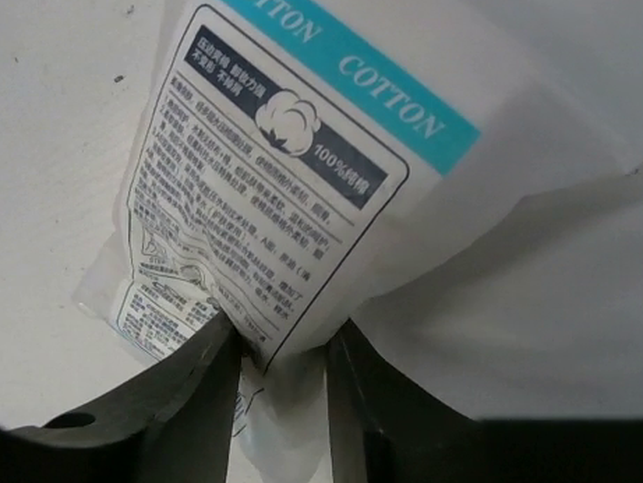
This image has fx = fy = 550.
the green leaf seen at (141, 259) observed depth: green leaf not visible
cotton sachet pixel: (286, 184)
